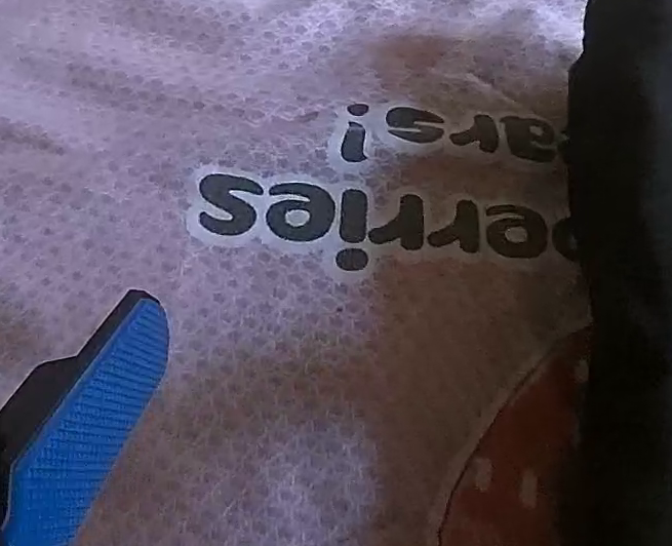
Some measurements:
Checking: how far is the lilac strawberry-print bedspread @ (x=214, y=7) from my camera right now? 7.3 in
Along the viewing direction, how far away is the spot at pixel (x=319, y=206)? 6.4 in
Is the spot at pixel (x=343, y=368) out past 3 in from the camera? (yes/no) yes
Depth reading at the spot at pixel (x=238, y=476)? 5.5 in
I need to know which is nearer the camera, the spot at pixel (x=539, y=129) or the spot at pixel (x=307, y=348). the spot at pixel (x=307, y=348)
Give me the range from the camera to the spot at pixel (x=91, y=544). 5.2 in
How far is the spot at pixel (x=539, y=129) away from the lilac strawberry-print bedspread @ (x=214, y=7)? 4.3 in
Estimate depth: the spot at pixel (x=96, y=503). 5.3 in
